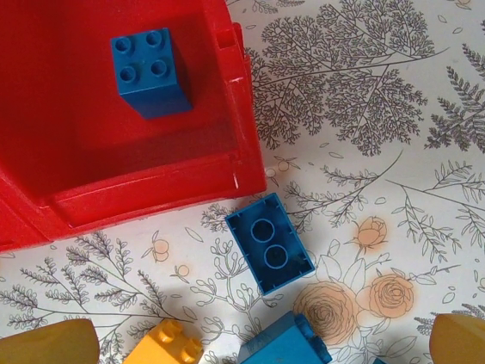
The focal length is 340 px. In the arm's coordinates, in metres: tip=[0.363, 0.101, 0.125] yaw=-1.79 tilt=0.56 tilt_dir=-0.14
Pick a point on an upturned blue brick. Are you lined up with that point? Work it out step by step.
Upturned blue brick: pixel (268, 243)
Spot straight below the gripper: (270, 291)
Error right in the picture ≈ -0.001 m
Error up in the picture ≈ 0.025 m
Picture right, in the arm's axes = (cos(yaw), sin(yaw)) = (cos(-1.79), sin(-1.79)) = (-0.217, -0.976)
Picture up, in the arm's axes = (-sin(yaw), cos(yaw)) = (0.976, -0.217)
Move = error right × picture right + error up × picture up = -0.001 × (-0.217, -0.976) + 0.025 × (0.976, -0.217) = (0.025, -0.004) m
Target = tip + move = (0.363, 0.101) + (0.025, -0.004) = (0.388, 0.097) m
Length of the move = √(0.025² + (-0.004)²) = 0.025 m
Lined up (within 0.02 m)? 0.025 ≥ 0.02, so no
